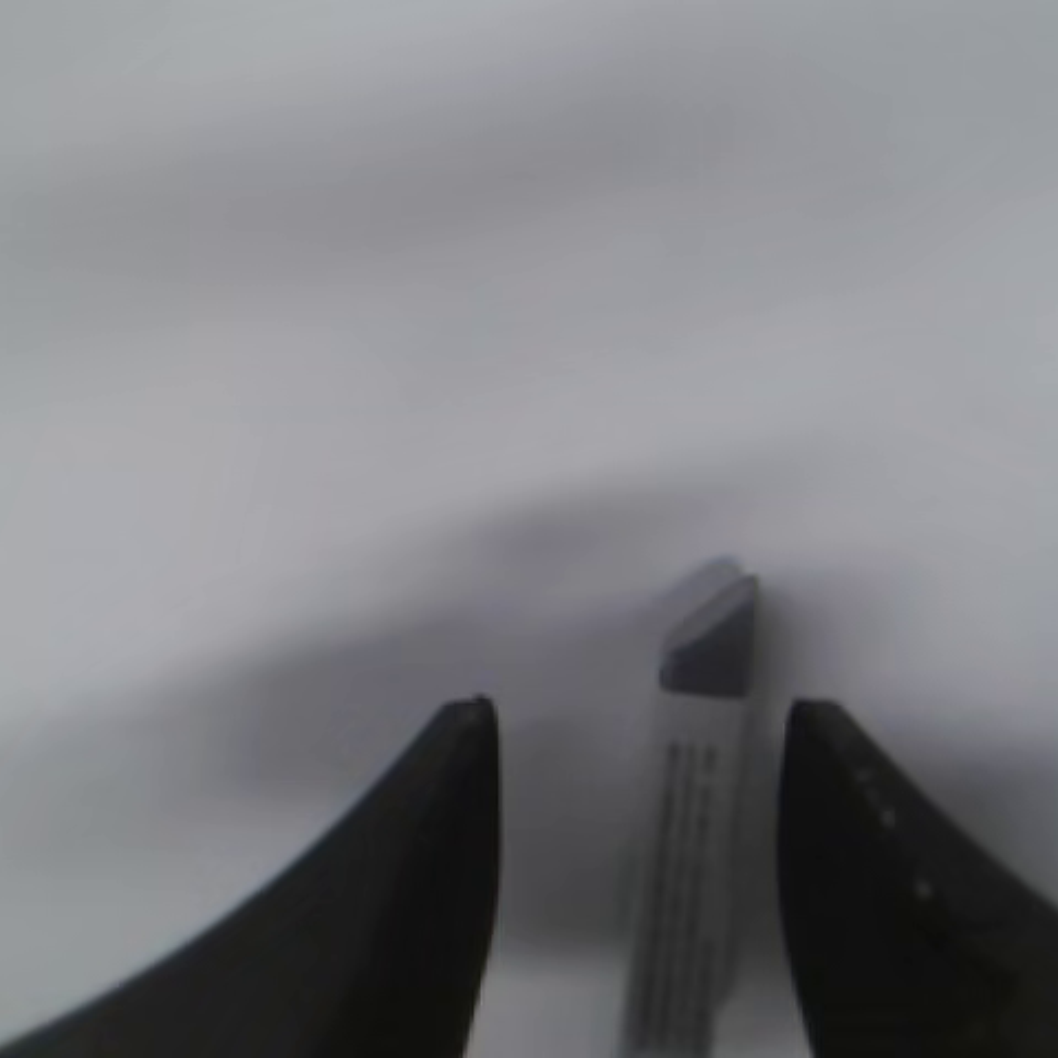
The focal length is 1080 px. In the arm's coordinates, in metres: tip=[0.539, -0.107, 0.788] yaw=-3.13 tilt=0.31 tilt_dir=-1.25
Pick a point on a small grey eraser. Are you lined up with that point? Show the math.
Small grey eraser: pixel (699, 838)
Where the gripper would land: (634, 772)
Gap right in the image ~ 0.008 m
Gap up in the image ~ -0.007 m
Image right, in the arm's axes = (cos(yaw), sin(yaw)) = (cos(-3.13), sin(-3.13)) = (-1.000, -0.012)
Image up, in the arm's axes = (-sin(yaw), cos(yaw)) = (0.012, -1.000)
Move = gap right * image right + gap up * image up = 0.008 * (-1.000, -0.012) + (-0.007) * (0.012, -1.000) = (-0.008, 0.007) m
New position = tip + move = (0.539, -0.107) + (-0.008, 0.007) = (0.531, -0.100) m
Length of the move = sqrt((-0.008)**2 + 0.007**2) = 0.011 m
Lined up (within 0.02 m)? 0.011 < 0.02, so yes
